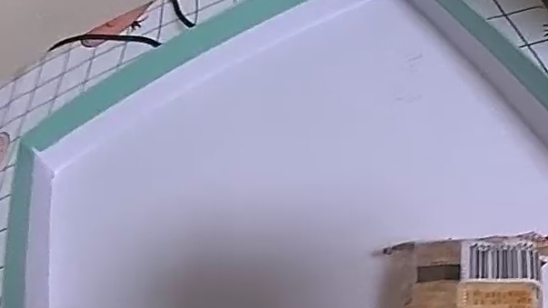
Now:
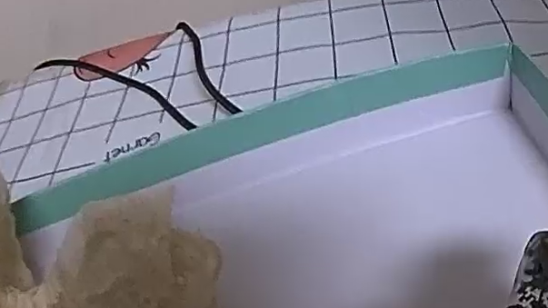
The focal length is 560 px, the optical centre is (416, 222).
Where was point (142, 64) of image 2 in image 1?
[135, 24]
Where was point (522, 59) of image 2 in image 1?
out of view
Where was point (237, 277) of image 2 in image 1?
[214, 122]
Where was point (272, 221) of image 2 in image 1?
[235, 86]
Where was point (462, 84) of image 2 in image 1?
out of view
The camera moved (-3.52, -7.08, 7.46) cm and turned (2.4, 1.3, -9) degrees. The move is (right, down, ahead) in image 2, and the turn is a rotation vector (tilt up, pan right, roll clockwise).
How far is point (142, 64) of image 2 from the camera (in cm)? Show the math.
Same point in image 1: (135, 24)
Lens distortion: too large to triangulate
Estimated depth: about 27.8 cm
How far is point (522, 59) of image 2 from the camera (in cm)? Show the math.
Same point in image 1: out of view, so can't triangulate
Estimated depth: about 19.4 cm
